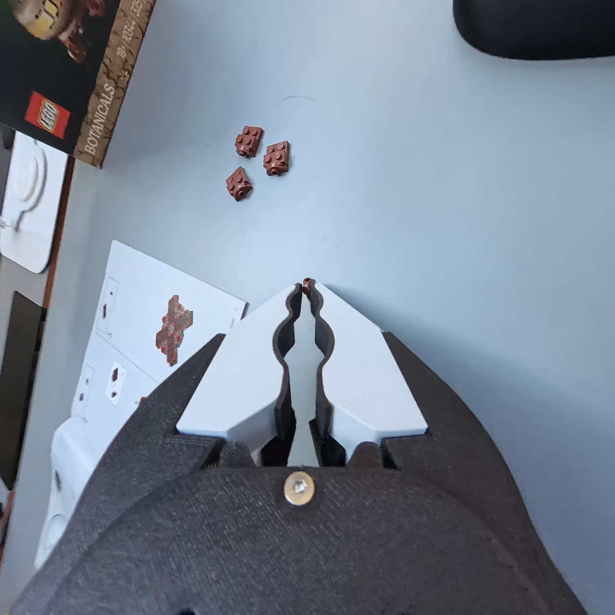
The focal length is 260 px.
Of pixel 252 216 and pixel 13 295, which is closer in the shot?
pixel 252 216

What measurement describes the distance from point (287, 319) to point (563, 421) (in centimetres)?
12.1

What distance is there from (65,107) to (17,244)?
23.7 centimetres

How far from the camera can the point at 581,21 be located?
0.101 metres

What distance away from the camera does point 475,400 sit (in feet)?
0.395

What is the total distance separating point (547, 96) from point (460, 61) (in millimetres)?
45

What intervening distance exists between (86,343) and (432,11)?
1.249ft

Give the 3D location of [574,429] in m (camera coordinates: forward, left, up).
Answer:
(0.105, -0.108, -0.049)

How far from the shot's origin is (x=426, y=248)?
0.436 feet

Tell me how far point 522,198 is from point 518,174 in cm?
1.1

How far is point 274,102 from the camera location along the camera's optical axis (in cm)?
18.0

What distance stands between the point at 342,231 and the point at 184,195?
0.480 feet

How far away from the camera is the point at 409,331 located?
0.442 ft

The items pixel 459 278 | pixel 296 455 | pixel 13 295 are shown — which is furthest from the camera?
pixel 13 295

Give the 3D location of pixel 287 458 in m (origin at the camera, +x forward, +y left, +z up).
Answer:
(0.162, 0.012, -0.094)

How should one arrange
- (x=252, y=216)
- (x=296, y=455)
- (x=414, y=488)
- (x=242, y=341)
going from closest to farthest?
(x=414, y=488), (x=242, y=341), (x=296, y=455), (x=252, y=216)

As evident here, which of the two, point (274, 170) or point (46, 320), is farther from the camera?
point (46, 320)

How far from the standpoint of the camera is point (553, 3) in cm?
10.1

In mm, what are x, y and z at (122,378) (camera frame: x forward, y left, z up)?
(241, 172, -66)

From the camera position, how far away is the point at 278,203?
17.5cm

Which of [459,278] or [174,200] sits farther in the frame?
[174,200]

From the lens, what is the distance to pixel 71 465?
0.256 metres

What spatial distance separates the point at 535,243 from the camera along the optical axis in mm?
114
